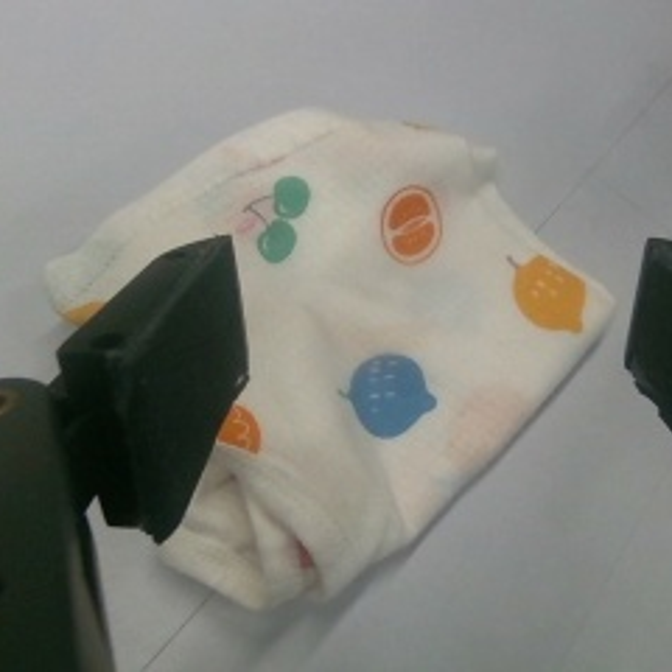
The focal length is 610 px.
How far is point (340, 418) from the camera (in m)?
0.17
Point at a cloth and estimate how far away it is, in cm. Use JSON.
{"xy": [427, 320], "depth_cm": 20.7}
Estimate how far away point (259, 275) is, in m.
0.19
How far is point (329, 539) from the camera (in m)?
0.15
